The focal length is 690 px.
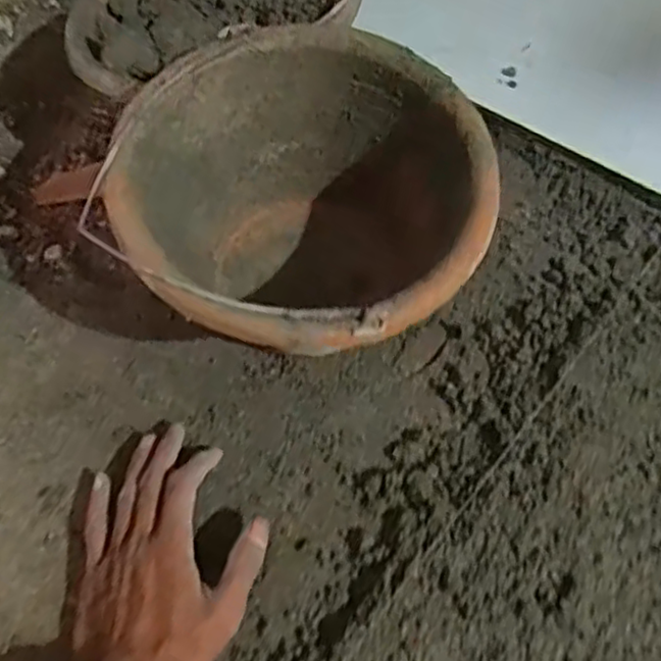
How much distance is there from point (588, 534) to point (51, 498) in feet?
1.28

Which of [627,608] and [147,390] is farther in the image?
[147,390]

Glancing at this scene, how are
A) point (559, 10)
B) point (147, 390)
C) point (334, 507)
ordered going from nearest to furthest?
point (334, 507) < point (147, 390) < point (559, 10)

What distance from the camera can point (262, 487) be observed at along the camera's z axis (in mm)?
518

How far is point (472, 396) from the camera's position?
0.54m

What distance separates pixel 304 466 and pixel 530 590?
181mm

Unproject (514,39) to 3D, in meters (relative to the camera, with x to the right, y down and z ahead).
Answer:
(0.202, -0.319, 0.758)

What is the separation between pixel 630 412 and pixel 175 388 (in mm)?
355

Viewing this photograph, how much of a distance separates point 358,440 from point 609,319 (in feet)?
0.75

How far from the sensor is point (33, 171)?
0.73 metres

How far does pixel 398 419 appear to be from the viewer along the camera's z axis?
1.779ft

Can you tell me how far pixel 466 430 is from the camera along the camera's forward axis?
0.53 meters

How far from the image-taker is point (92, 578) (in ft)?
1.53

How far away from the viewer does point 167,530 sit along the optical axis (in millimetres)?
462

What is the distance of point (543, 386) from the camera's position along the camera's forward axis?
1.775 ft

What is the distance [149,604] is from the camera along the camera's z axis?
0.44m

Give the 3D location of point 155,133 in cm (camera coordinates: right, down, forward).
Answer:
(-12.5, -14.1, 49.5)

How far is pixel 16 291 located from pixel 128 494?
0.814 feet

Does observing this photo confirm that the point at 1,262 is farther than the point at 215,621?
Yes

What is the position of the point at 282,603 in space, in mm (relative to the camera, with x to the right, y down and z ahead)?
(-33, 187, 473)

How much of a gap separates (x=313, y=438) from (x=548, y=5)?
590mm

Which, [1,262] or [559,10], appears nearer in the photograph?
[1,262]

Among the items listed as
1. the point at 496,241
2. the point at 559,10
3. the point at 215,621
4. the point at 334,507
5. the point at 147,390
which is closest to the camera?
the point at 215,621
